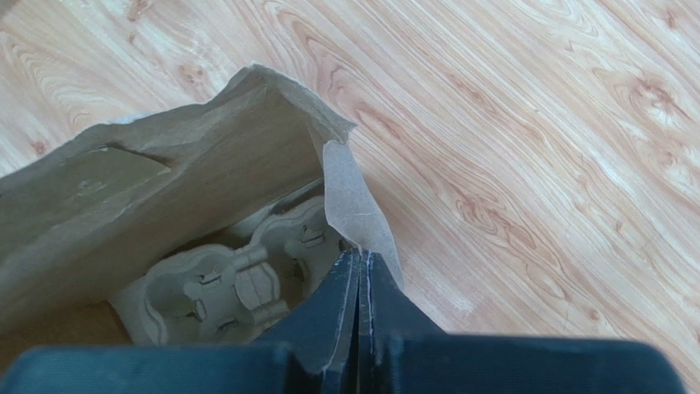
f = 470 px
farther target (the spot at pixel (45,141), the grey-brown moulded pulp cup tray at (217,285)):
the spot at pixel (45,141)
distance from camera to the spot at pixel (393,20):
44 cm
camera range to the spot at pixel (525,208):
42 cm
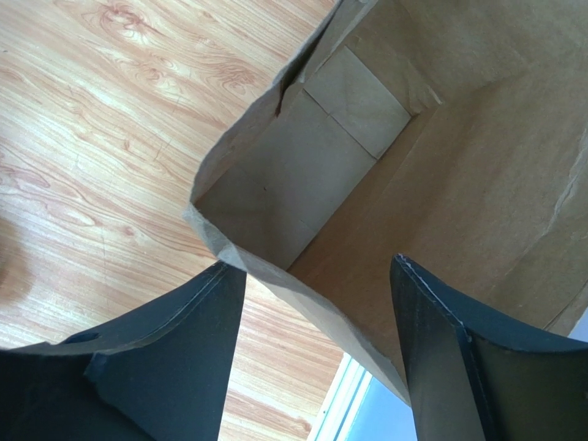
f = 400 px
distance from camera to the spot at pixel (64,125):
38 cm
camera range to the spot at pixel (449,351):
8 cm
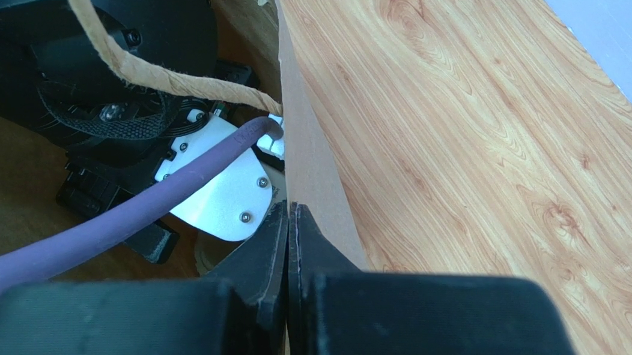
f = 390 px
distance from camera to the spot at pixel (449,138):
45 cm
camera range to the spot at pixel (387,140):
45 cm
